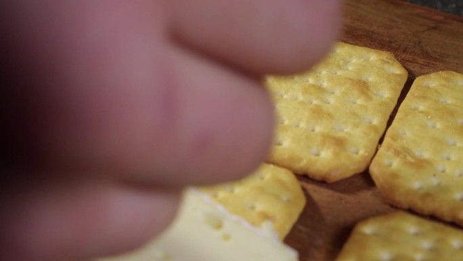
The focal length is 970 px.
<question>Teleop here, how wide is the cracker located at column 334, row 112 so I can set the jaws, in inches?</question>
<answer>roughly 1.9 in</answer>
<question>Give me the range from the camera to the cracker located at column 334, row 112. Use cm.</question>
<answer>roughly 30.9 cm</answer>
